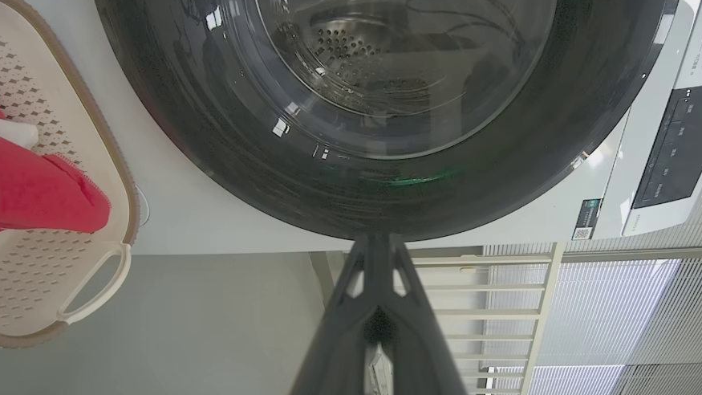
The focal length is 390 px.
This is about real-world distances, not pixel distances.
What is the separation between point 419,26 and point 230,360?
0.898 m

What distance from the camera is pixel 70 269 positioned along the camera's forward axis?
1.413 feet

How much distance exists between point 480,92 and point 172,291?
0.680 m

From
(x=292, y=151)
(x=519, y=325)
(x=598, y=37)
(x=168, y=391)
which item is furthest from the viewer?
(x=519, y=325)

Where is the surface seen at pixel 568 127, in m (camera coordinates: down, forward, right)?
(-0.066, 0.352, 0.206)

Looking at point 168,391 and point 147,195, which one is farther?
point 168,391

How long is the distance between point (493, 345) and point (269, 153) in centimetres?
183.4

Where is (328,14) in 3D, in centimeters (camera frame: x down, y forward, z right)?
(-19.0, 39.9, -2.3)

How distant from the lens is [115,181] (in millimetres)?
469

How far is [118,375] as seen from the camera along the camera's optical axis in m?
0.626

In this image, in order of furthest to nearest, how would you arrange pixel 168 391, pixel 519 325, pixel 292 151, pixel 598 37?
pixel 519 325, pixel 168 391, pixel 292 151, pixel 598 37

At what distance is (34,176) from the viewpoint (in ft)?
1.183

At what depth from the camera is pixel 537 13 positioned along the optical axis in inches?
13.30

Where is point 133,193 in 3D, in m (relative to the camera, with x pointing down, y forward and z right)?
(-0.005, 0.479, -0.258)

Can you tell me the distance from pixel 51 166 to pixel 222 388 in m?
0.726

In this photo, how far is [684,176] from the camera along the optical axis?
42.7 cm

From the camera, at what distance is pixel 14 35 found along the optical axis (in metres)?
0.372

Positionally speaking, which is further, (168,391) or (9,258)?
(168,391)

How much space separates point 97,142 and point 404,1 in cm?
37.0

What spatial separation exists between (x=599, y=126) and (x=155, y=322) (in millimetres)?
746

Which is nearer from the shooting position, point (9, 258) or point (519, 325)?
point (9, 258)

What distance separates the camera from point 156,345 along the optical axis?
28.43 inches

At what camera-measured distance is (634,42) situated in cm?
30.2
